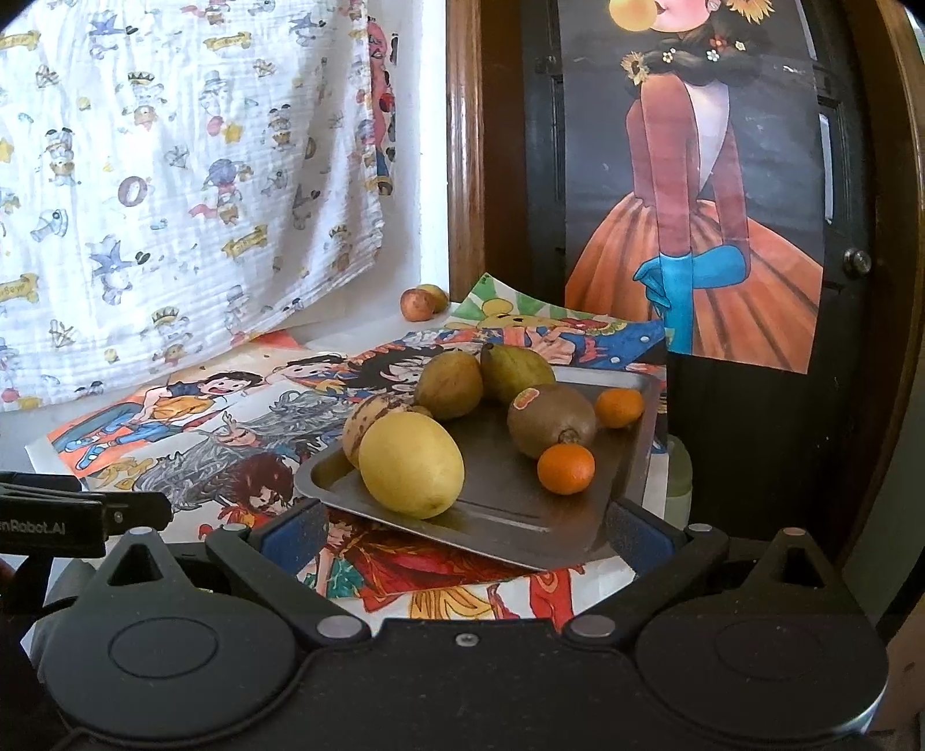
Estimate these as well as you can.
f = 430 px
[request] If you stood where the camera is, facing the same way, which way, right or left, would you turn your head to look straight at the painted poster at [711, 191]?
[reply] Right
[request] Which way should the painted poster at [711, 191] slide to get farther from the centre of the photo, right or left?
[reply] Right
